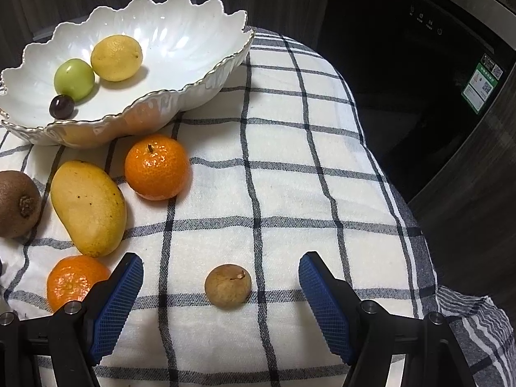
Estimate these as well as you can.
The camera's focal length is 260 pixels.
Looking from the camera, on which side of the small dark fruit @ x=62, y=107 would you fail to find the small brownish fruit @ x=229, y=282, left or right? left
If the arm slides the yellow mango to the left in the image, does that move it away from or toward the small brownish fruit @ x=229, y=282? away from
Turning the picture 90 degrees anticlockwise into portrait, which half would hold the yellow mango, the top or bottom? bottom
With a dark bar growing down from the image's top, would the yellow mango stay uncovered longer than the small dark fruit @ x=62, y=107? yes
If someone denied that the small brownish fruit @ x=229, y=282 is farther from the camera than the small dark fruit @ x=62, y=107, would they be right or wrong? right
